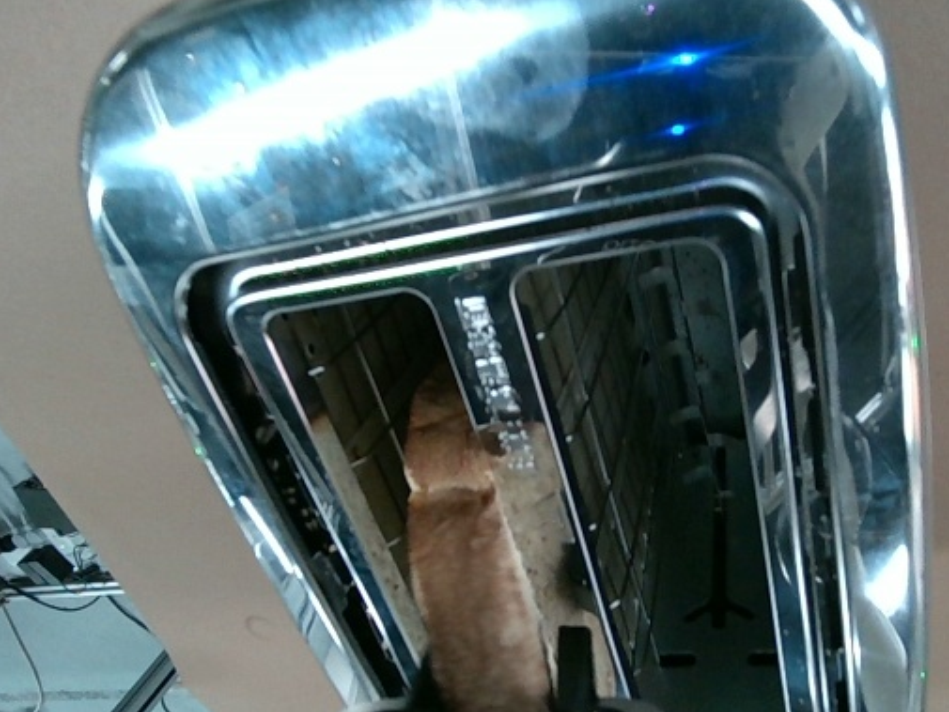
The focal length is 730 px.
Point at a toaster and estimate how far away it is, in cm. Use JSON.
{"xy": [587, 175], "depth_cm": 11.2}
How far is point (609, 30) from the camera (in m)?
0.102
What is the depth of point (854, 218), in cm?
11.1
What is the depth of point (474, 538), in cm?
13.2
